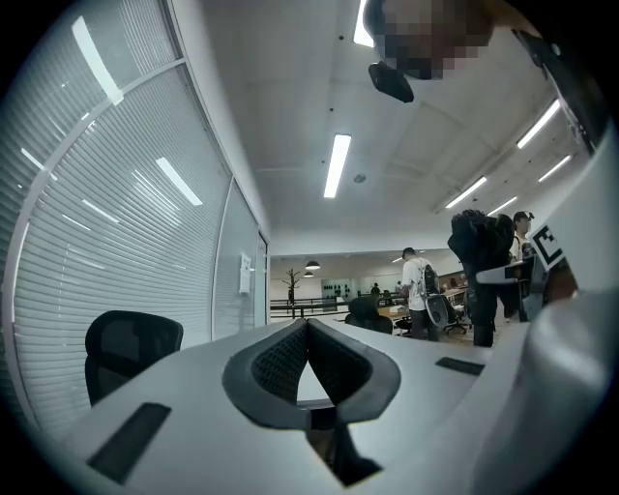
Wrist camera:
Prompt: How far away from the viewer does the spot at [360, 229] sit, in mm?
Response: 3349 mm.

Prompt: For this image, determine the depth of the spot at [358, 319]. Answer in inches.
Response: 41.6 in.

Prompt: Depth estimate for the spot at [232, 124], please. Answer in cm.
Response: 114.8 cm.

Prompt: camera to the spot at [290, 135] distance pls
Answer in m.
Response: 1.987 m.

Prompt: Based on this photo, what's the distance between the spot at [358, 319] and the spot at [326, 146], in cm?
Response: 259.6 cm.

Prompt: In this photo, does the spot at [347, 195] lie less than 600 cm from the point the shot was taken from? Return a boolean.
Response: True

